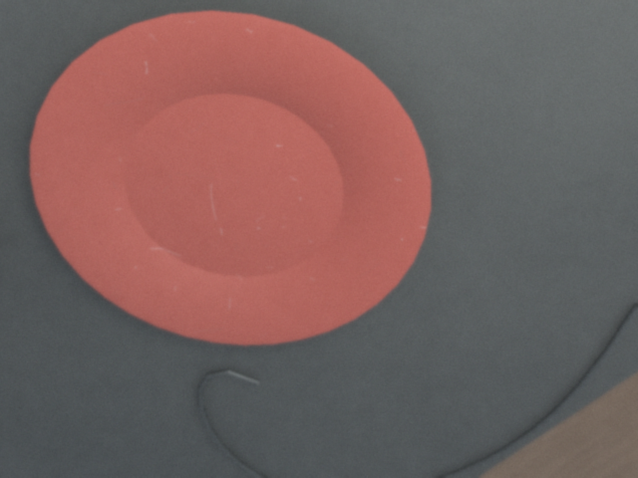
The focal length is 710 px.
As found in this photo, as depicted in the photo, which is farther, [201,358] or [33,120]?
[201,358]

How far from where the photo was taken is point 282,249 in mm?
344

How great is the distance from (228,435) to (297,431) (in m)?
0.044

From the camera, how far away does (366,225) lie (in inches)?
12.85

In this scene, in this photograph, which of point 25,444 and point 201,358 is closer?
point 201,358

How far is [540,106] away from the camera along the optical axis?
0.297 metres

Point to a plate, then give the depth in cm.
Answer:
(230, 177), 32.0 cm

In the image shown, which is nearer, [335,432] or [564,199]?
[564,199]

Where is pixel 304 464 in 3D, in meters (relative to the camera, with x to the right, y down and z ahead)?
(-0.009, 0.147, 0.458)

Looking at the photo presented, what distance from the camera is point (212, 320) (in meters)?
0.364

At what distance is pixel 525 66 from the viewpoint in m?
0.286

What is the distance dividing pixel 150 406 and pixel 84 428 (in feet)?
0.168

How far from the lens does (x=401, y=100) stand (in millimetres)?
297

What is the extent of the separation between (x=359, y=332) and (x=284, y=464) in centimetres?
13.1

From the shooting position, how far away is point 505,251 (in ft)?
1.132

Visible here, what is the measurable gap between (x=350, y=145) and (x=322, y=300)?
8.8 centimetres

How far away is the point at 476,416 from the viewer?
16.63 inches

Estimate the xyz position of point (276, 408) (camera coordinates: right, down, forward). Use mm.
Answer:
(-25, 102, 425)
